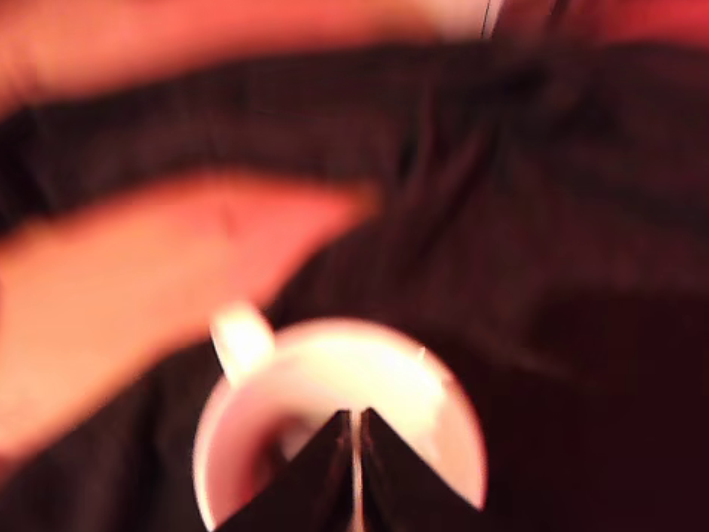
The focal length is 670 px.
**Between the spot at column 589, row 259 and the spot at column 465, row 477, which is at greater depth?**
the spot at column 589, row 259

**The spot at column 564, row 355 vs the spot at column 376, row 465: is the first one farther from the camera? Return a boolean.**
true

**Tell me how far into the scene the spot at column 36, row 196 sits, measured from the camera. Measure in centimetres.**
30.3 centimeters

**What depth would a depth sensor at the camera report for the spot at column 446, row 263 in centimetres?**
31.4 centimeters

